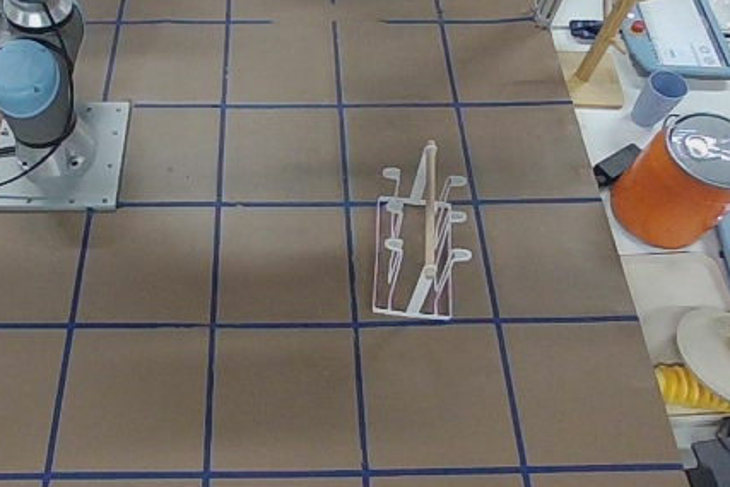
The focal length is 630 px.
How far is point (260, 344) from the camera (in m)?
1.045
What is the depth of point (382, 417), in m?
0.983
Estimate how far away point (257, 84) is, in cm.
132.6
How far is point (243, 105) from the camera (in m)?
1.300
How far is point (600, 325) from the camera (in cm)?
105.6
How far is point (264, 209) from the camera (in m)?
1.175
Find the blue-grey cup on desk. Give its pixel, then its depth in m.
(664, 91), 1.301 m
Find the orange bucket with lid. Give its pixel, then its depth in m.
(701, 166), 1.058 m
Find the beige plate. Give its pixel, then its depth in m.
(710, 344), 1.086 m
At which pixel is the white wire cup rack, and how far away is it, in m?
(414, 257), 1.118 m
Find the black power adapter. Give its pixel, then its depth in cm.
(606, 171), 125.4 cm
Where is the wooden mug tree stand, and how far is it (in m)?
(597, 81), 1.406 m
